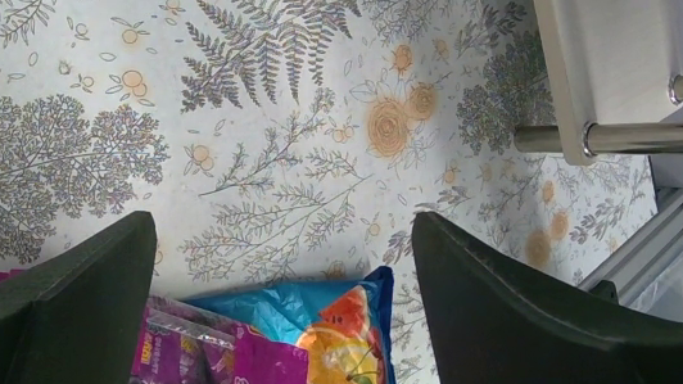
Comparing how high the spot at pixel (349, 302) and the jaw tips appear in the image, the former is lower.
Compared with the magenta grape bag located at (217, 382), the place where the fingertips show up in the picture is higher.
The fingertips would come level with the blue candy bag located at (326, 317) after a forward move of 6.2 cm.
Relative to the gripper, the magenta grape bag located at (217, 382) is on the left.
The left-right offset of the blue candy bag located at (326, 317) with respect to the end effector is 2.3 cm right.
